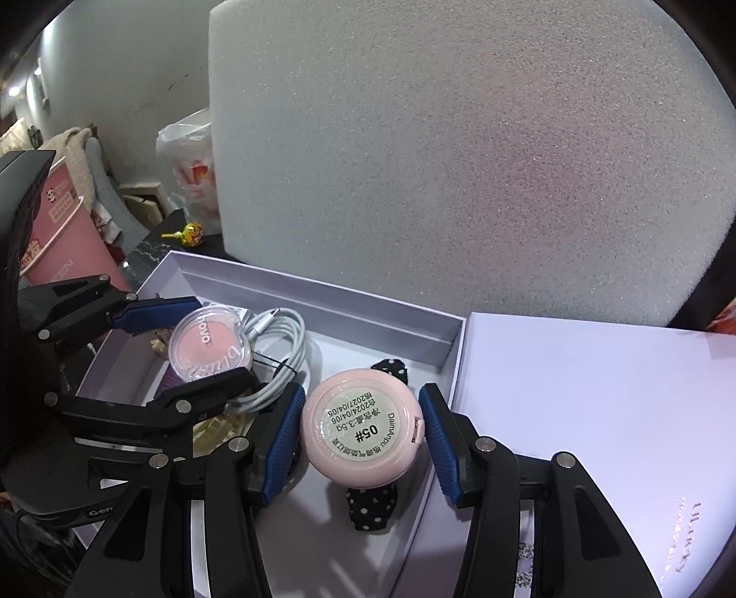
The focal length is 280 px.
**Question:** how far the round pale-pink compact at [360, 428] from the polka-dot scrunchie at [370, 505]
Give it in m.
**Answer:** Approximately 0.06 m.

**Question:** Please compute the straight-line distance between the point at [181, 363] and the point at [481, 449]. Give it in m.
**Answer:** ~0.15 m

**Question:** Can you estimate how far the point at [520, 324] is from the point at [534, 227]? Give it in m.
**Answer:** I get 0.05 m.

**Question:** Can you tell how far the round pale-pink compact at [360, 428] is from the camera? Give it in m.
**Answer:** Looks like 0.10 m.

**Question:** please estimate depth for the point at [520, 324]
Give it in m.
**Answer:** Close to 0.12 m.

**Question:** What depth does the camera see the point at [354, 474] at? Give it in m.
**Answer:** That's 0.09 m.

